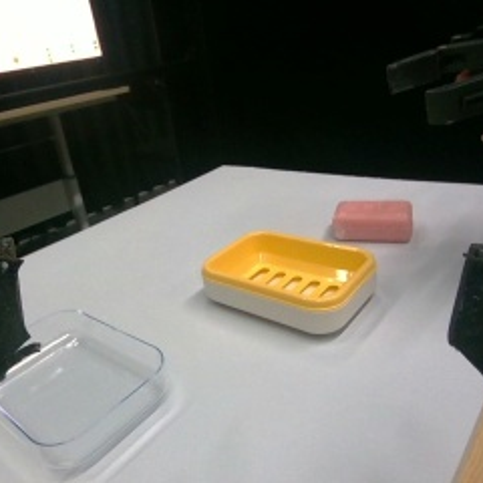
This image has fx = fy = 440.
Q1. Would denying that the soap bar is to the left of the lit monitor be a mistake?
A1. No.

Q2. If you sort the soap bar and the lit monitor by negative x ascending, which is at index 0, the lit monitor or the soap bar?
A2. The soap bar.

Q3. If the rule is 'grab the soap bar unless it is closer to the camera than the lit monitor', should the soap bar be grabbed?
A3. No.

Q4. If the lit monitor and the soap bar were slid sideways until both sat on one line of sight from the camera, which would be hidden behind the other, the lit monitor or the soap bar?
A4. The lit monitor.

